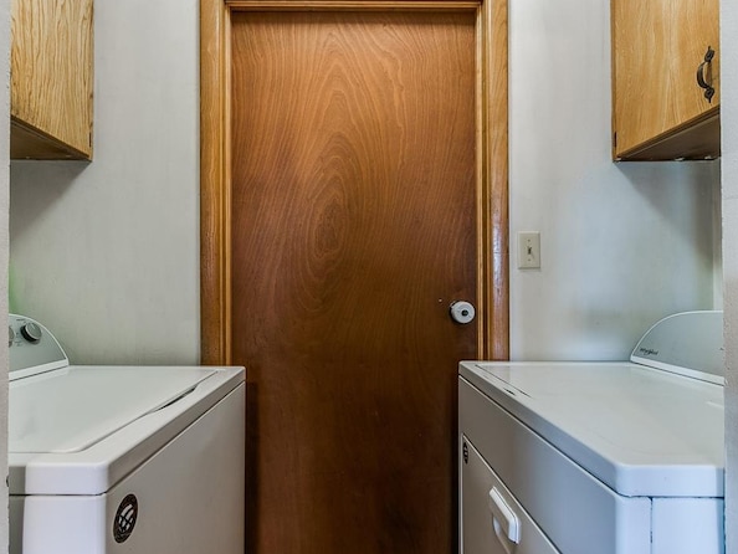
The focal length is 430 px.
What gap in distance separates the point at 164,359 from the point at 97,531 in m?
0.81

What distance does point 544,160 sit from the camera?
4.23 feet

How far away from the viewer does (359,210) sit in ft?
4.36

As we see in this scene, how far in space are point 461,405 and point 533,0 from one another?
1.19 metres

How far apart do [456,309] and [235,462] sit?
2.43 ft

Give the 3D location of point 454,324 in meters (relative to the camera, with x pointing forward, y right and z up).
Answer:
(1.34, 0.26, -0.15)

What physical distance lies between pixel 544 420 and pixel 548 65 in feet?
3.54

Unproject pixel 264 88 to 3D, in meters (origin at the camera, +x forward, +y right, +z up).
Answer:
(1.32, -0.32, 0.57)

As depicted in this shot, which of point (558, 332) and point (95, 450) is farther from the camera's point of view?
point (558, 332)

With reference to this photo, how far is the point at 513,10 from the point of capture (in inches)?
50.4

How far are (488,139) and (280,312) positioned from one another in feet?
2.66

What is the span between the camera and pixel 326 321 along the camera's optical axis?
4.36ft

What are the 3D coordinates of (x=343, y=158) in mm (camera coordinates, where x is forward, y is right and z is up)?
(1327, -78, 363)

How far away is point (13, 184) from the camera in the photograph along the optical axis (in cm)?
125

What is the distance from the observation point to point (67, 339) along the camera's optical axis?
4.09 ft

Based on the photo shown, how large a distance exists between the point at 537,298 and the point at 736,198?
859 mm

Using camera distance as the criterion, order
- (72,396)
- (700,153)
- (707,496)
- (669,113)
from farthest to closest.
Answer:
(700,153), (669,113), (72,396), (707,496)

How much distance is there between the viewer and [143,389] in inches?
35.6

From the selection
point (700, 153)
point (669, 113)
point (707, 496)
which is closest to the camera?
point (707, 496)

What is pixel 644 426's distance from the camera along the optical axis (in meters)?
0.65

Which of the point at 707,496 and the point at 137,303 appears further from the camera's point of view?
the point at 137,303

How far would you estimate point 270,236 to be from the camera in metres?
1.33

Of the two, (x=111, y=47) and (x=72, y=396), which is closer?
(x=72, y=396)
